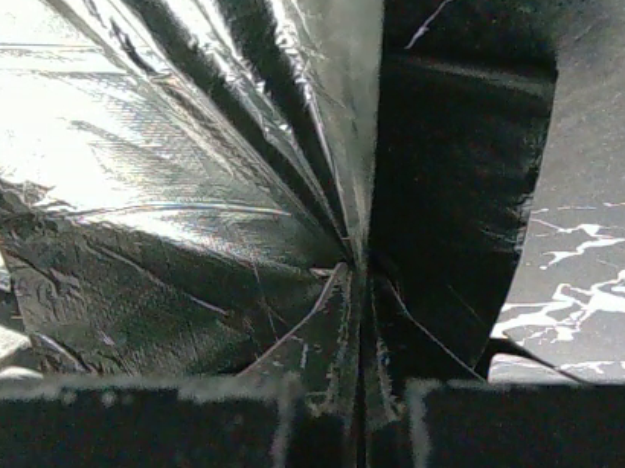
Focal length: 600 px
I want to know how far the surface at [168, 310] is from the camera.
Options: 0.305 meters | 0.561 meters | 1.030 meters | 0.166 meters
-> 0.166 meters
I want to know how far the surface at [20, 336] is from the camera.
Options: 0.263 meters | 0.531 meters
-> 0.263 meters
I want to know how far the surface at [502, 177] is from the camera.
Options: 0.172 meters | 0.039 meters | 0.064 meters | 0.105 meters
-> 0.105 meters
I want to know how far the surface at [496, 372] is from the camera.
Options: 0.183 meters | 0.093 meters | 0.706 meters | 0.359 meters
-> 0.183 meters
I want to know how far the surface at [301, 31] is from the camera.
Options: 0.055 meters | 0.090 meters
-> 0.090 meters
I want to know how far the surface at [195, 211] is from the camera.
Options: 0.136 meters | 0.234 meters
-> 0.136 meters
